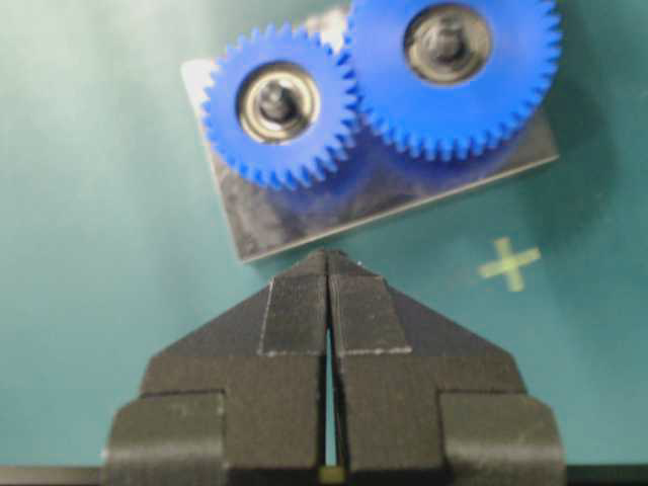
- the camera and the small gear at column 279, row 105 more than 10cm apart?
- yes
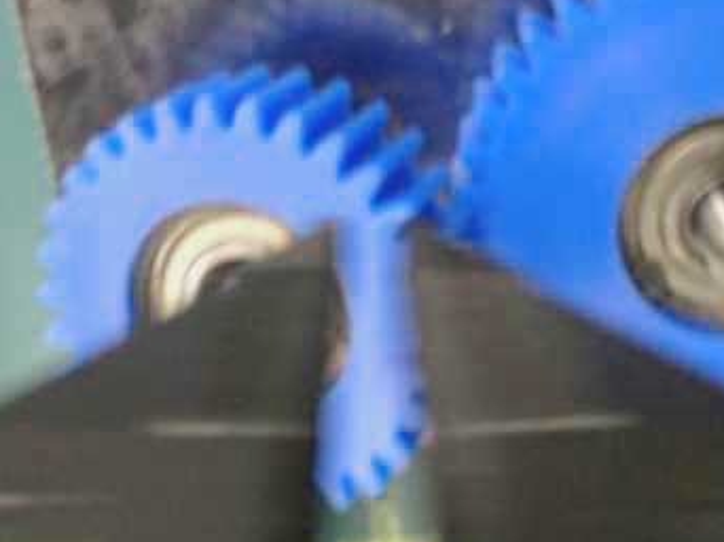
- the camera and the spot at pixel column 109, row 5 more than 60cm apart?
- no
